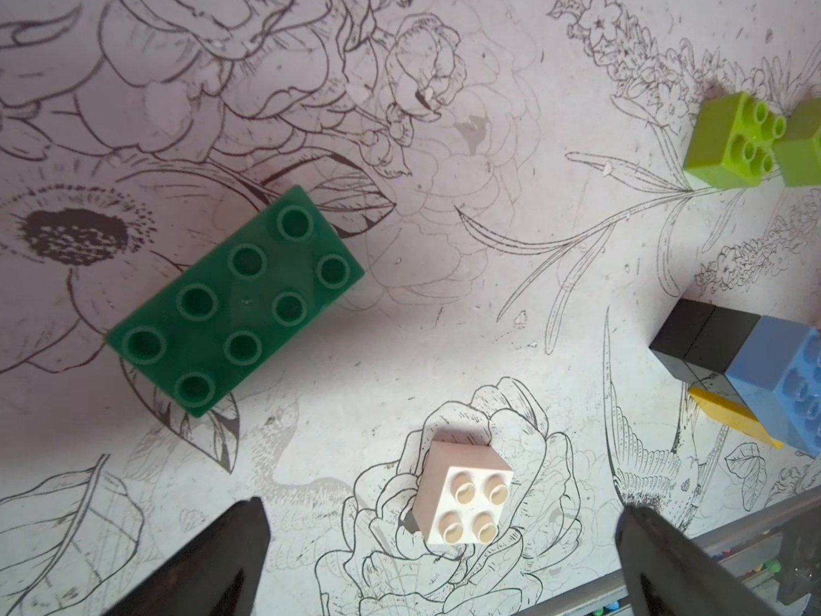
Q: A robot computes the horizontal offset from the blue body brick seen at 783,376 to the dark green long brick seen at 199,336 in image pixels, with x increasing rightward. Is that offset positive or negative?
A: Negative
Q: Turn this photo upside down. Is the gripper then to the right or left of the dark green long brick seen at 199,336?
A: Left
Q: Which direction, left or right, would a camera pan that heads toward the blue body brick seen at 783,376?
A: Right
